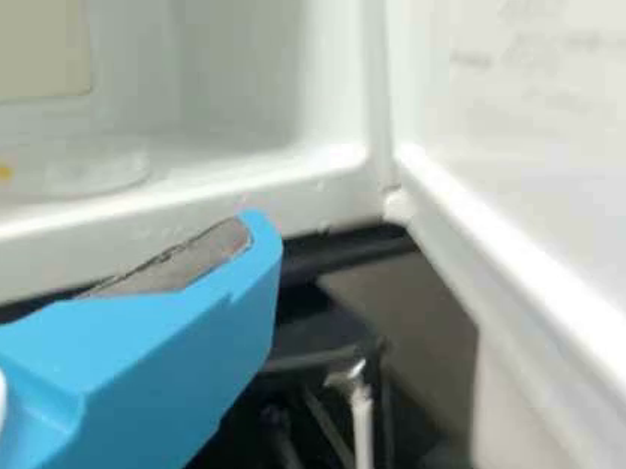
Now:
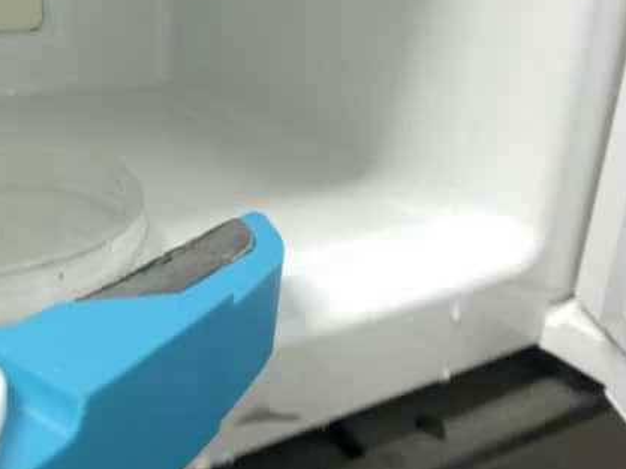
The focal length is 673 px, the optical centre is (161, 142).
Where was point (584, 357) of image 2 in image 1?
[399, 213]
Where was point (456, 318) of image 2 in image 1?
[321, 189]
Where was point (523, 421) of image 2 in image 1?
[367, 250]
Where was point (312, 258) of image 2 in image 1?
[244, 172]
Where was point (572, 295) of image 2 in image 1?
[395, 185]
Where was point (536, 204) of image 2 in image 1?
[361, 132]
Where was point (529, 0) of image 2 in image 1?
[340, 27]
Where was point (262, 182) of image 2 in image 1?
[228, 153]
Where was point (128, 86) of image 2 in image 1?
[154, 125]
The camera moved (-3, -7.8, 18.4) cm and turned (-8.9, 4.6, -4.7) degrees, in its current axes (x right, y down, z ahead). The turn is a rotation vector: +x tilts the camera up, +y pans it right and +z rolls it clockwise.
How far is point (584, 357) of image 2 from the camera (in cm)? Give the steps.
Match in image 1: (399, 213)
Lens distortion: small
Corrected for the turn = (399, 213) rotated by (8.9, -4.6, 4.7) degrees = (336, 124)
Shift in x = 336 - 584 = -248 px
Pixels from centre = 336 - 161 = 175 px
Depth = (focal length × move right - pixels from centre × move ahead) / shift = (673 × (-3) - 175 × 18.4) / (-248) = (-2019 - 3220) / (-248) = -5239 / (-248) = 21.1 cm
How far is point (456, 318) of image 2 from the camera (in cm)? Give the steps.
Match in image 1: (321, 189)
Lens distortion: small
Corrected for the turn = (321, 189) rotated by (8.9, -4.6, 4.7) degrees = (265, 95)
Shift in y = 95 - 318 = -223 px
Pixels from centre = 95 - 142 = -47 px
Depth = (focal length × move down - pixels from centre × move ahead) / shift = (673 × (-7.8) - (-47) × 18.4) / (-223) = (-5249.4 - (-864.8)) / (-223) = -4384.6 / (-223) = 19.7 cm
